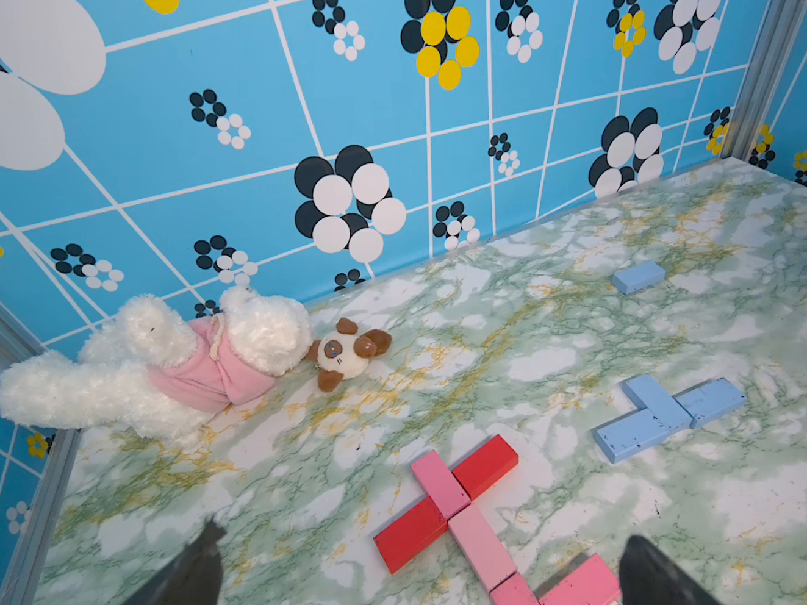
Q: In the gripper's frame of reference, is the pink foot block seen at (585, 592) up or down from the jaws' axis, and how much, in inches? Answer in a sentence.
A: For the arm to point straight at the pink foot block seen at (585, 592), its up/down shift in the gripper's own frame is 8.9 inches down.
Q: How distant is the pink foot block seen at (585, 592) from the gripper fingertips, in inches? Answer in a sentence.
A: The distance separating the pink foot block seen at (585, 592) from the fingertips is 11.6 inches.
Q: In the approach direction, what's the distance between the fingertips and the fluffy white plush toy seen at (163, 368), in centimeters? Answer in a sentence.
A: Moving straight along its axis, the tool tip reaches the level of the fluffy white plush toy seen at (163, 368) after 27.5 centimeters.
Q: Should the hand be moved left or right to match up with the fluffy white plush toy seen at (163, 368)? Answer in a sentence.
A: The side of the gripper that the fluffy white plush toy seen at (163, 368) is on is the left.
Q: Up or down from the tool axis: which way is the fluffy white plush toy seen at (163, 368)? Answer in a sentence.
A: In gripper coordinates, pointing straight at the fluffy white plush toy seen at (163, 368) requires the gripper to move down.
